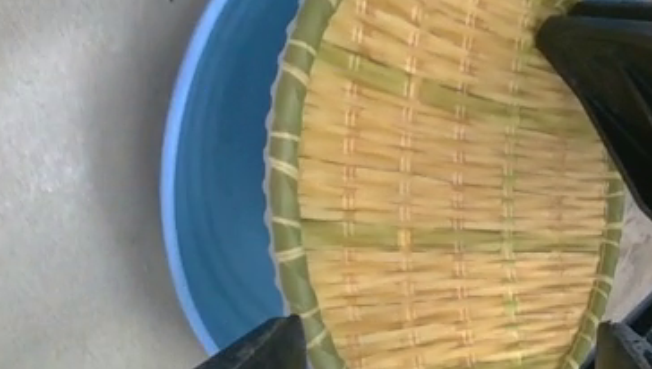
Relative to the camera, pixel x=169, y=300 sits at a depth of 0.25 meters.
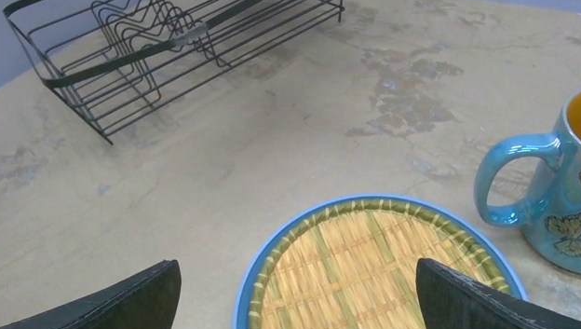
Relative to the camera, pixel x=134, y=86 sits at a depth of 0.56 meters.
